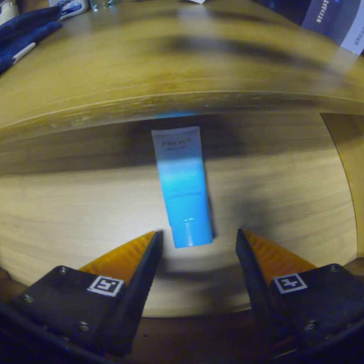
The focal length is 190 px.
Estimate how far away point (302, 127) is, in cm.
20.6
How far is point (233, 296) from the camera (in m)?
0.14
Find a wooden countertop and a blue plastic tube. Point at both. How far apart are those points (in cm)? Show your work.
Wooden countertop: at (172, 63), depth ≈ 7.4 cm
Blue plastic tube: at (182, 185), depth ≈ 15.5 cm
Difference in the image plane ≈ 7.2 cm
Depth difference = 15.5 - 7.4 = 8.1 cm
Distance = √(difference in the image plane² + depth difference²) = √(7.2² + 8.1²) = 10.8 cm
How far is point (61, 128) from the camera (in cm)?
6.6
